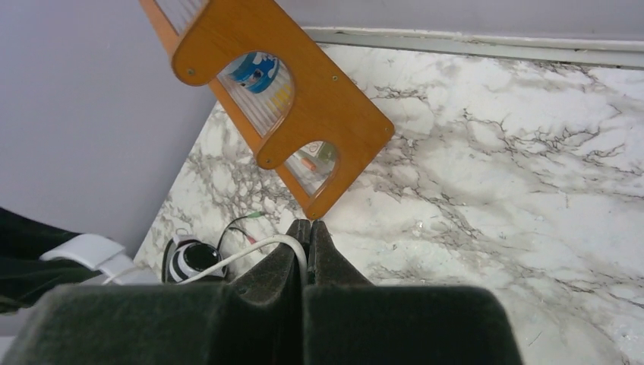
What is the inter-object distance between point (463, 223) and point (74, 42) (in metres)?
0.82

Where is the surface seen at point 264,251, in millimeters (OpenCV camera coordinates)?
(-104, 118, 582)

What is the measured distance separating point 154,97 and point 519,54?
2.578 ft

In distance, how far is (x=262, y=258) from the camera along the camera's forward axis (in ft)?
1.90

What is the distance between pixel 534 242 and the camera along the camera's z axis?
1.128 feet

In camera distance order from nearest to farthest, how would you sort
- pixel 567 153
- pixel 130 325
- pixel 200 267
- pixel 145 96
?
pixel 130 325, pixel 567 153, pixel 200 267, pixel 145 96

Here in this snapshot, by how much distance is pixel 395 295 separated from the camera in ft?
0.11

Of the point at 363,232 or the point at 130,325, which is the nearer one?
the point at 130,325

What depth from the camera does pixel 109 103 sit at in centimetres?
76.0

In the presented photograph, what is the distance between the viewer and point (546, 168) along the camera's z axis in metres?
0.36

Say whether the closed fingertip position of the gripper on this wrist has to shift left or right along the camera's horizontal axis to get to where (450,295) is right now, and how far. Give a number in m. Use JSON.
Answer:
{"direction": "right", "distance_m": 0.018}

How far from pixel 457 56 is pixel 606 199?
26.6cm

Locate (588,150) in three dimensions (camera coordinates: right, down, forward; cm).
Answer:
(27.8, -3.6, 34.2)

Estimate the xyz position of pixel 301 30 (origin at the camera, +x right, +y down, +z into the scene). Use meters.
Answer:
(-0.023, -0.153, 0.328)

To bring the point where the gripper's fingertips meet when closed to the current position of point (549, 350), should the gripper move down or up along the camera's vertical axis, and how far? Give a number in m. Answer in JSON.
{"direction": "down", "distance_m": 0.139}

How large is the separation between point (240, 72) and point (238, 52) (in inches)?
5.09

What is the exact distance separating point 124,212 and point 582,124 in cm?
96.6

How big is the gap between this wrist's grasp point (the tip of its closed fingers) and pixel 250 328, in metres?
0.10

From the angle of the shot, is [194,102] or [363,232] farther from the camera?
[194,102]

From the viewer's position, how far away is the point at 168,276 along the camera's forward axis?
0.57 m

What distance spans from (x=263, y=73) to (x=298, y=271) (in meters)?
0.40

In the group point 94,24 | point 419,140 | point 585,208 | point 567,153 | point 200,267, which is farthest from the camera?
point 94,24

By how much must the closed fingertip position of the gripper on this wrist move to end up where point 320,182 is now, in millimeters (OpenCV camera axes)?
(0, -23, 400)

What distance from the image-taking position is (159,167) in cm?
88.7

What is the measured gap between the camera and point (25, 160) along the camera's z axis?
2.277ft

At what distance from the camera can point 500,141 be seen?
0.40 m

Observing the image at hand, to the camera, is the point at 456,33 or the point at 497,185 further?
the point at 456,33
